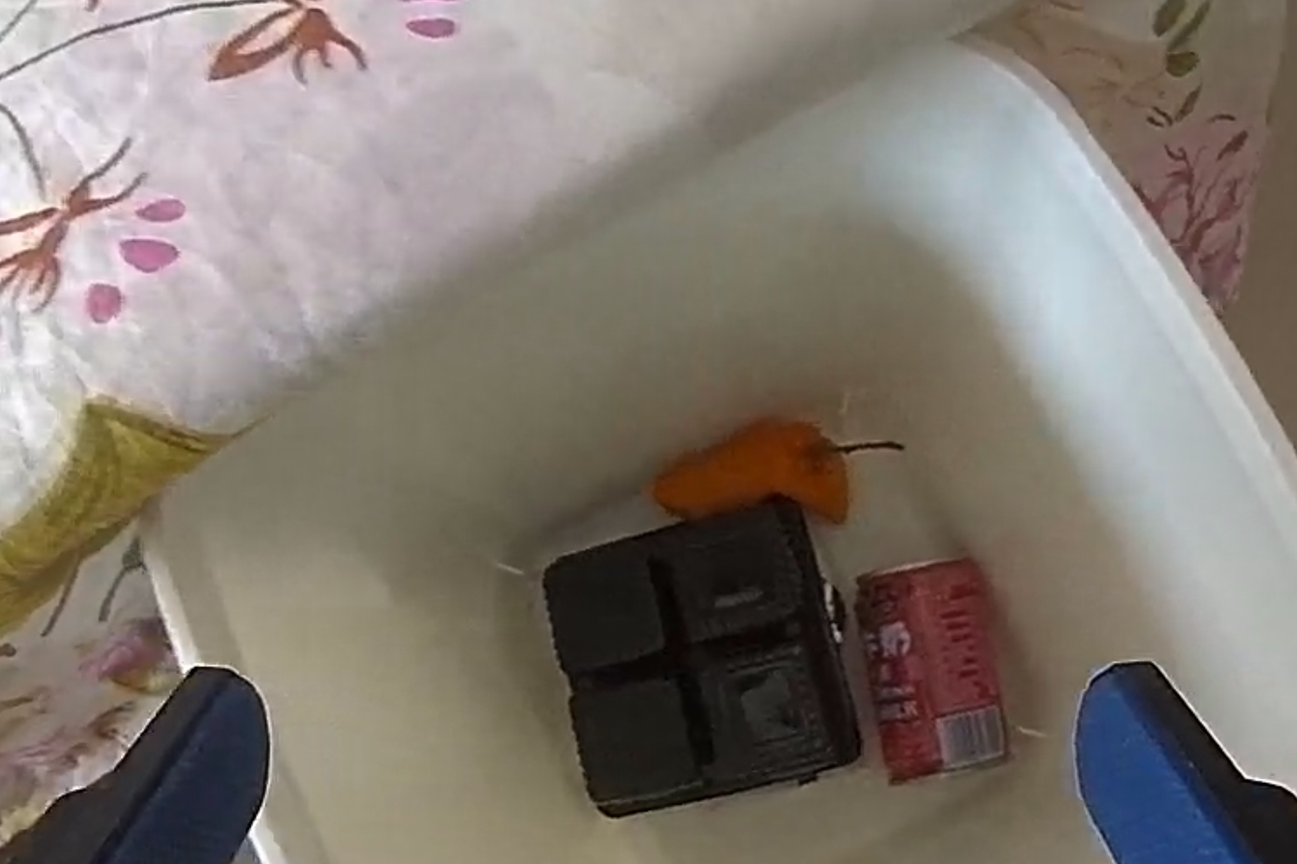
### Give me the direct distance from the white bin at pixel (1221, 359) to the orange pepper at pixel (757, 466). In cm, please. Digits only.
25.3

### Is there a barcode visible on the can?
Yes, there is

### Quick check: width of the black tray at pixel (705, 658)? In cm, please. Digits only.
11.0

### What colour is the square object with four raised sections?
The square object is black.

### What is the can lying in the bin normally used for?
Holding a drink

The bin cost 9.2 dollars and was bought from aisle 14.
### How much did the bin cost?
The bin cost 9.2 dollars.

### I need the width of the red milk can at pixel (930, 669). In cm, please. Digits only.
5.4

